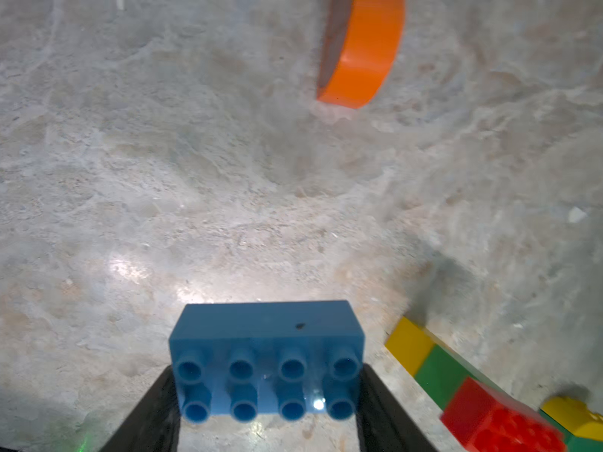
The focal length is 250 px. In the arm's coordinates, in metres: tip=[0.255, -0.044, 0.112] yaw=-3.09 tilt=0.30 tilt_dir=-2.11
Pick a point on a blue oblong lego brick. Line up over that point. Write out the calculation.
Blue oblong lego brick: pixel (266, 364)
Going straight down, the gripper lands at: (268, 374)
Error right in the picture ≈ -0.002 m
Error up in the picture ≈ 0.013 m
Picture right, in the arm's axes = (cos(yaw), sin(yaw)) = (cos(-3.09), sin(-3.09)) = (-0.999, -0.052)
Picture up, in the arm's axes = (-sin(yaw), cos(yaw)) = (0.052, -0.999)
Move = error right · picture right + error up · picture up = -0.002 · (-0.999, -0.052) + 0.013 · (0.052, -0.999) = (0.003, -0.013) m
New position = tip + move = (0.255, -0.044) + (0.003, -0.013) = (0.258, -0.057) m
Distance to move = √(0.003² + (-0.013)²) = 0.013 m
Lined up before the move (within 0.02 m)? 0.013 < 0.02, so yes
